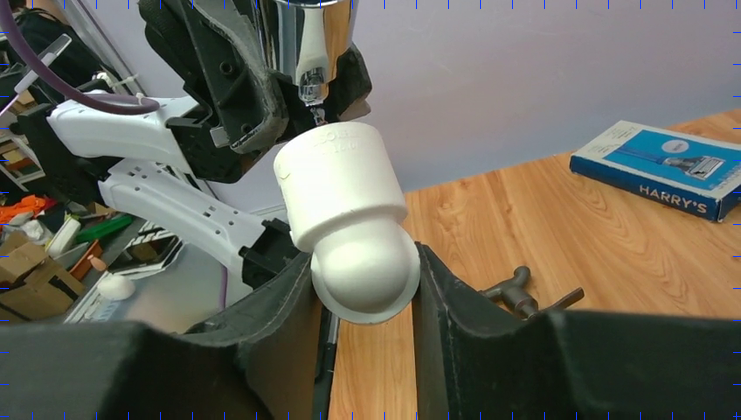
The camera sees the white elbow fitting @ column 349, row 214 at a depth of 0.11 m.
